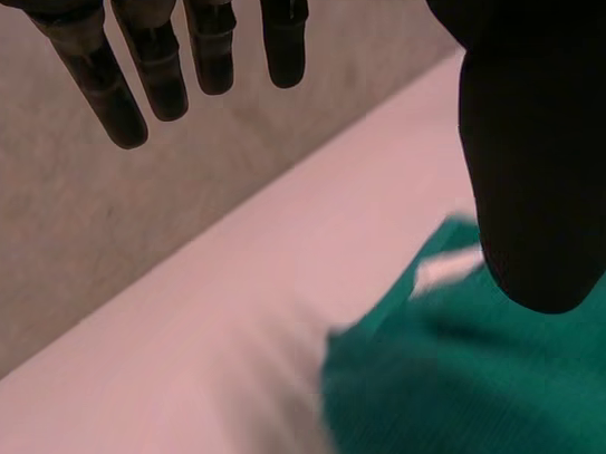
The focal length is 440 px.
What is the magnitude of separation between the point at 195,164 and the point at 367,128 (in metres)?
0.259

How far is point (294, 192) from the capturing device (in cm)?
59.3

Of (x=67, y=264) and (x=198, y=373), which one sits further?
(x=67, y=264)

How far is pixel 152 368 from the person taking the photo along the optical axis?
392mm

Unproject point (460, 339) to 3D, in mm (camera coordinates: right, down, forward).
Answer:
(88, 63, 243)

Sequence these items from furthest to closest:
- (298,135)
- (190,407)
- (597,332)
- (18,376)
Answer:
(298,135), (18,376), (190,407), (597,332)

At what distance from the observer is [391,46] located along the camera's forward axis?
732 mm

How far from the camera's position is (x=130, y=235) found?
60.5 centimetres

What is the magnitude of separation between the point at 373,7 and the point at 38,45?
0.484 metres

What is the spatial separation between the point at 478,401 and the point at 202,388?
20.5 centimetres

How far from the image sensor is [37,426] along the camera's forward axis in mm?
404

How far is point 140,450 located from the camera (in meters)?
0.306

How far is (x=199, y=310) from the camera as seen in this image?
44.1cm

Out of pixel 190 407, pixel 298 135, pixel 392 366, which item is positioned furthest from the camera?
pixel 298 135

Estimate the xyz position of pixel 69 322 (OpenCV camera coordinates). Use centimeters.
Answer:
(-32.1, 13.2, 59.0)

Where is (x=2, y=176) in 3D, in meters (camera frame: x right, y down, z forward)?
(-0.366, -0.061, 0.525)

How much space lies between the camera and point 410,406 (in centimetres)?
22.6

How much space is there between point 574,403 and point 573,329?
4.3 cm

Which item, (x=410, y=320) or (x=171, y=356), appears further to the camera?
(x=171, y=356)

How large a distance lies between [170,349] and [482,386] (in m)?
0.288

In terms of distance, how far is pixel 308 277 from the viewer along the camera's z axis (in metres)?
0.390

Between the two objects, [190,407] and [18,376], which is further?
[18,376]

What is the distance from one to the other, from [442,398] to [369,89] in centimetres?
60.0
